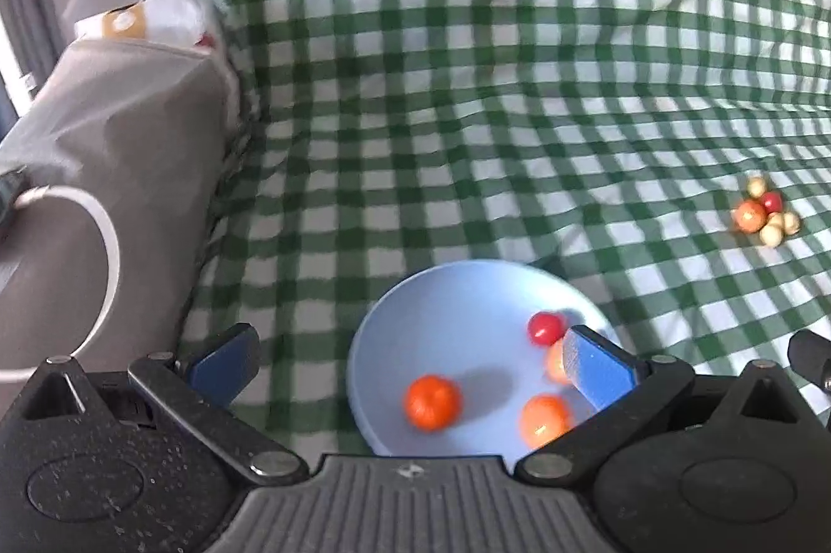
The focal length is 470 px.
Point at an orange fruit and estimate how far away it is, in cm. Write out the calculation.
Pixel: (432, 404)
Edge pixels: (404, 403), (462, 403)
Size in pixels = 462 − 404 = 58 px
Actual size ≈ 3.6 cm
Depth = focal length × actual size ÷ size in pixels = 470 × 3.6 ÷ 58 = 29.2 cm
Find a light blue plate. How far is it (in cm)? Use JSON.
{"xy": [456, 319], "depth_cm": 34.6}
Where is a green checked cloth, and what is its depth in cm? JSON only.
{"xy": [532, 35], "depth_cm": 56.7}
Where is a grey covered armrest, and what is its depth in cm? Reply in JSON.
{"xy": [126, 122], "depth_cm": 30.3}
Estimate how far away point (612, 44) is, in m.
0.573
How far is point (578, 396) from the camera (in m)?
0.294
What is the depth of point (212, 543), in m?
0.041
